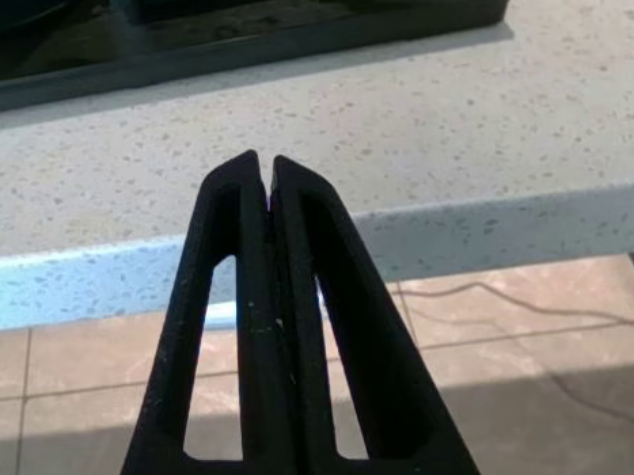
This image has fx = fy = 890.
<question>What depth would a depth sensor at the camera report for the spot at pixel column 18, row 272? [centimetres]</question>
<answer>34.3</answer>
<question>How far are the spot at pixel column 41, row 445 and the spot at pixel column 496, row 459 from each other? [centimetres]</question>
<answer>64.9</answer>
<question>Estimate depth: the spot at pixel column 496, row 459. [centimetres]</question>
<answer>125.5</answer>
<question>From the camera's viewpoint, is the spot at pixel column 41, row 445 closer in than the spot at pixel column 414, row 211?</question>
<answer>No</answer>
<question>Give the depth of the spot at pixel column 595, row 227 relative to the camera. [centimetres]</question>
<answer>38.2</answer>
<question>What's the distance to the spot at pixel column 274, row 37 from the camera position? [centimetres]</question>
<answer>42.2</answer>
